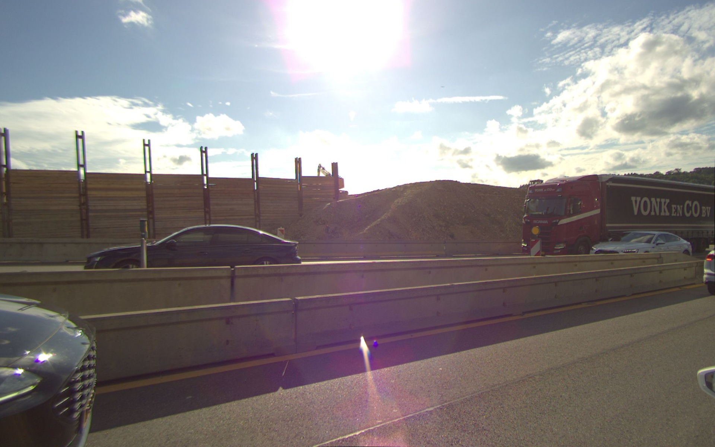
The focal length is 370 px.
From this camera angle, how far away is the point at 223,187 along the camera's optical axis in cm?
2361

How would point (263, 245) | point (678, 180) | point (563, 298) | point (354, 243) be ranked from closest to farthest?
point (563, 298)
point (263, 245)
point (354, 243)
point (678, 180)

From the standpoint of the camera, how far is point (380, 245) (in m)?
17.3

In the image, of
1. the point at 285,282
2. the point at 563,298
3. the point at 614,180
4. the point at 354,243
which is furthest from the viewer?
the point at 614,180

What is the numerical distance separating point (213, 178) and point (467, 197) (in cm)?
1931

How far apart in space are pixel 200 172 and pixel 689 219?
3007cm

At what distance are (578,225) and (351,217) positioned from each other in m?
12.3

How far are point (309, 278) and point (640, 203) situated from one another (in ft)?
68.8

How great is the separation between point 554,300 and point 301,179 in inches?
847

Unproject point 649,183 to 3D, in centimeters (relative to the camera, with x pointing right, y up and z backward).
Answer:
(1571, 221, -1993)

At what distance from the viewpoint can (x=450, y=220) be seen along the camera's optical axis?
25503 millimetres

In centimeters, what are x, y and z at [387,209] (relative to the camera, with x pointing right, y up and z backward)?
(181, 103, -2414)

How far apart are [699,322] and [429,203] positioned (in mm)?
21439

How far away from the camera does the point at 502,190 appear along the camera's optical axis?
34675mm

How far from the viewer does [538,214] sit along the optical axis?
1889cm

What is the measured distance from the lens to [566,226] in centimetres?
1744

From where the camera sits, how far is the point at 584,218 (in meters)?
17.6

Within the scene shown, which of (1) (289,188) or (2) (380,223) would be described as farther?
(1) (289,188)

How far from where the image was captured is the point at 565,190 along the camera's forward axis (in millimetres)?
17680

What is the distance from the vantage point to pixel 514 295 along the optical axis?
6.46m

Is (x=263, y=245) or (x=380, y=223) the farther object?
(x=380, y=223)

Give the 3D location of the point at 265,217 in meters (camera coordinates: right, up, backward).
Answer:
(-6.48, 0.58, -25.02)

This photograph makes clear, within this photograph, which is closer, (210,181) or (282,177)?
(210,181)
